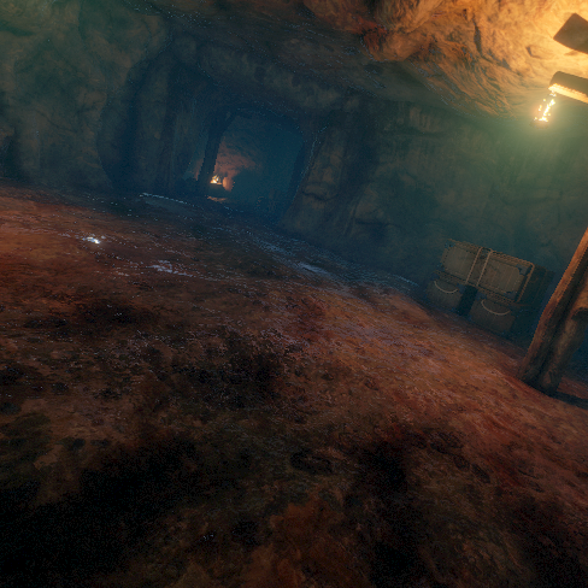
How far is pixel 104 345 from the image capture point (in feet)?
11.0

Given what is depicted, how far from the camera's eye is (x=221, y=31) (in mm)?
10800

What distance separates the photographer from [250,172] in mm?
22575

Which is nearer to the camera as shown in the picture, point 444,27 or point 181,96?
point 444,27

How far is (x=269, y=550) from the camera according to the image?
1912 millimetres

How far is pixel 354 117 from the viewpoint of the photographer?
12537mm

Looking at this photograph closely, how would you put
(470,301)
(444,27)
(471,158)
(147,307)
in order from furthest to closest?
(471,158)
(470,301)
(444,27)
(147,307)

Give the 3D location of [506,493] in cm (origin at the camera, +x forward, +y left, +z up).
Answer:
(312, -174, -161)

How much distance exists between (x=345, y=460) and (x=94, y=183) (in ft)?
36.8

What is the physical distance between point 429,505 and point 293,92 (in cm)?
1306

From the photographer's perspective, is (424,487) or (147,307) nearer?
(424,487)

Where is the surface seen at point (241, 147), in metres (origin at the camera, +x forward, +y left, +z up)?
(22.14, 2.97, 8.50)

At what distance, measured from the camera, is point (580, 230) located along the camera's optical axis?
10517 millimetres

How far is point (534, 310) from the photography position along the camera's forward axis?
933 centimetres

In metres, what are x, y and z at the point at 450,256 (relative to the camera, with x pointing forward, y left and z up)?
(9.51, -3.95, 0.97)

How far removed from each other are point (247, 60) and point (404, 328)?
10402 mm

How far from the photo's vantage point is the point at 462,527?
2524mm

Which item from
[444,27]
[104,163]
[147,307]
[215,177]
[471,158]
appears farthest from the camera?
[215,177]

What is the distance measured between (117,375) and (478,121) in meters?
11.7

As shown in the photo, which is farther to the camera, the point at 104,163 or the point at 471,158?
the point at 104,163

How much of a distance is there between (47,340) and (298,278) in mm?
5051

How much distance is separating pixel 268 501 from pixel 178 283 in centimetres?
348

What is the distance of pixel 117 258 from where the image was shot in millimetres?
5552
